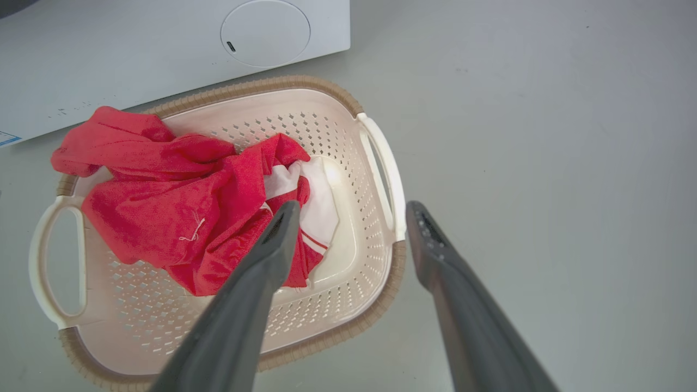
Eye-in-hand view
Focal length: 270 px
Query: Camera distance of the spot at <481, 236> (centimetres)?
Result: 37.3 centimetres
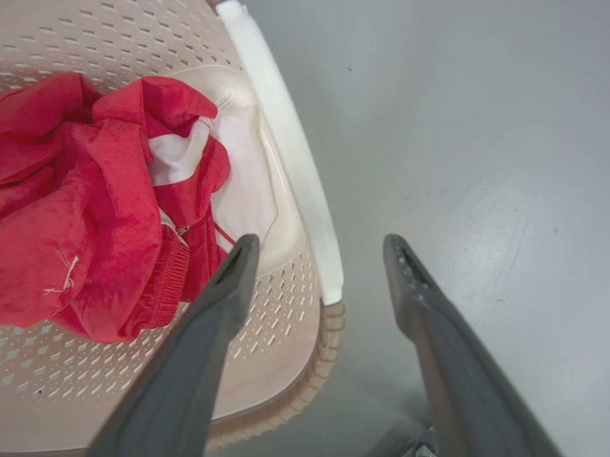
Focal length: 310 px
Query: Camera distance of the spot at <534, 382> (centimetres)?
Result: 30.6 centimetres
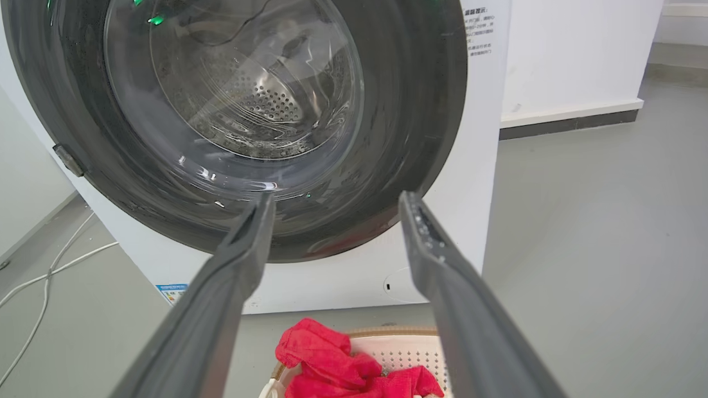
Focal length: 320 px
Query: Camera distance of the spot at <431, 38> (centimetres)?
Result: 28.4 centimetres
